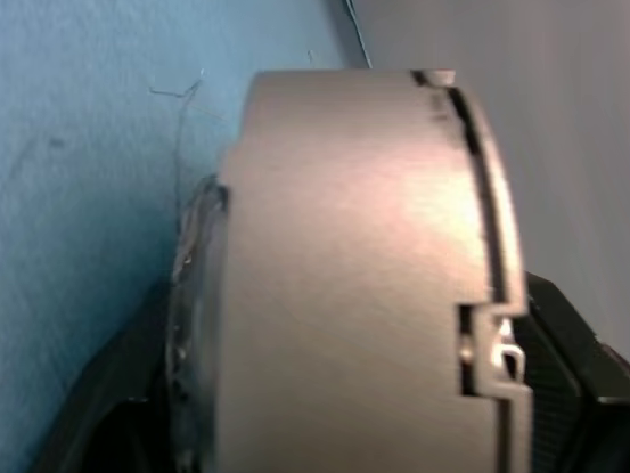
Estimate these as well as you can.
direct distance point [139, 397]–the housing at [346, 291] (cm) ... 3
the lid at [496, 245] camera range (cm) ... 6
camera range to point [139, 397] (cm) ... 6
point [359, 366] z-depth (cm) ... 6
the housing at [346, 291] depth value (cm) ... 6
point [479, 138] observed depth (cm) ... 7
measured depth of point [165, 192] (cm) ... 11
